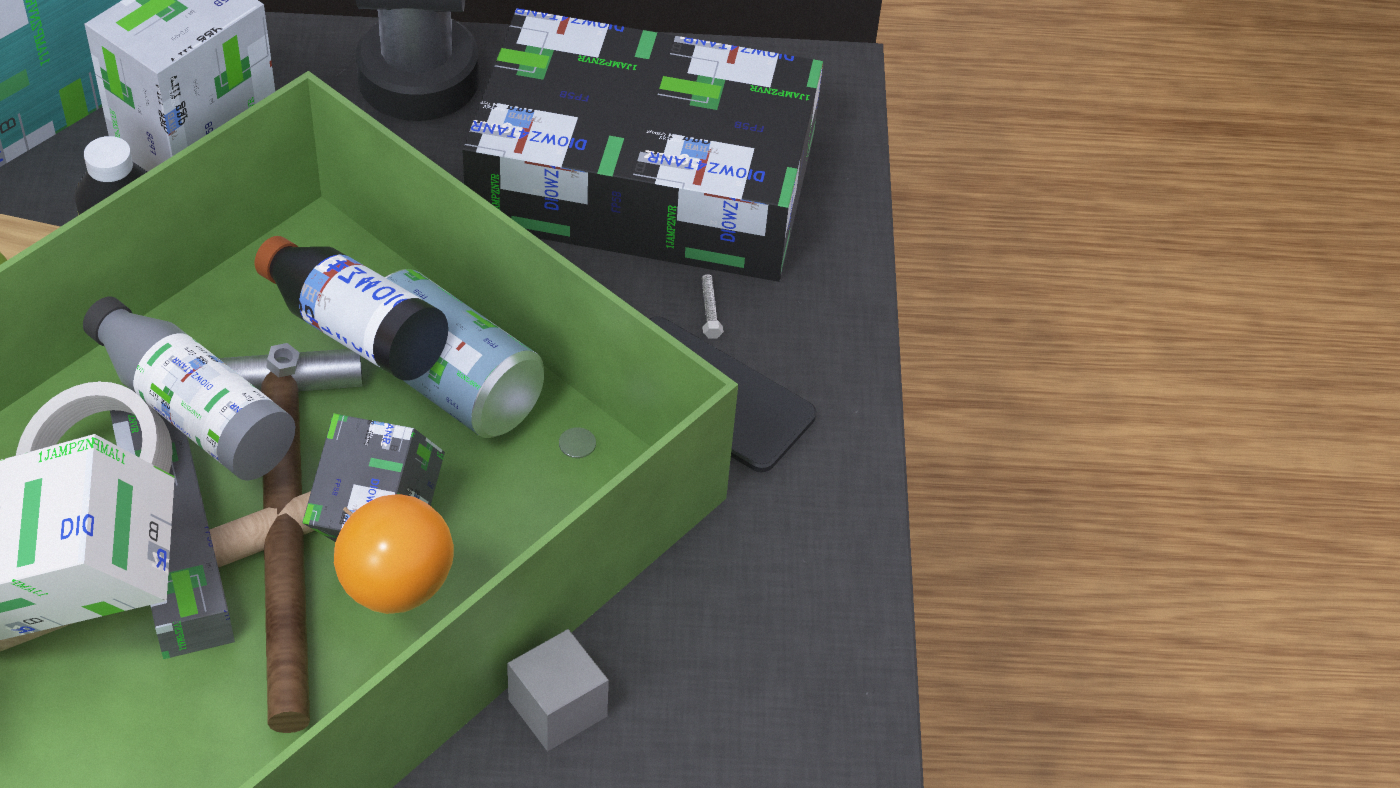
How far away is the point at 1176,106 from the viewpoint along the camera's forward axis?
261.2 cm

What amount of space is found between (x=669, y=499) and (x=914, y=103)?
1311 millimetres

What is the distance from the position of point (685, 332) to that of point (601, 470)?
0.433 feet

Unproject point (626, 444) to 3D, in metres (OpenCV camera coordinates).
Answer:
(-0.050, 0.034, 1.471)

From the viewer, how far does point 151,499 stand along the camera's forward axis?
1259 mm

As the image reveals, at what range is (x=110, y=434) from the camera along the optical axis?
1.453 meters

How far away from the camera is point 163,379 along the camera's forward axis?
1.359 meters

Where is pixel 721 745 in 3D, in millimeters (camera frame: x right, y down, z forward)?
(13, 215, 1332)

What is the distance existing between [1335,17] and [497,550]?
171.2 cm

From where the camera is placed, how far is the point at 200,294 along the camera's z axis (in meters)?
1.535

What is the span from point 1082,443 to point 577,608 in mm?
1035

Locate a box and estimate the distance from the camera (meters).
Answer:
(645, 142), 1.547 meters

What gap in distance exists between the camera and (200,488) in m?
1.429

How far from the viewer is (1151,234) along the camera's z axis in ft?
8.122

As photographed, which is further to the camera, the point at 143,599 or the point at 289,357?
the point at 289,357

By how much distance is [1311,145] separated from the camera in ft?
8.472

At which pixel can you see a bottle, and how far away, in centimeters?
(193, 389), 135.0 centimeters

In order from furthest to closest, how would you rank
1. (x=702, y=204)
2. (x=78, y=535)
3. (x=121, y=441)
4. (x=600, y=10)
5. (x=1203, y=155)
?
(x=1203, y=155) > (x=600, y=10) > (x=702, y=204) > (x=121, y=441) > (x=78, y=535)

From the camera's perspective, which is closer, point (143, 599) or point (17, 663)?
point (143, 599)
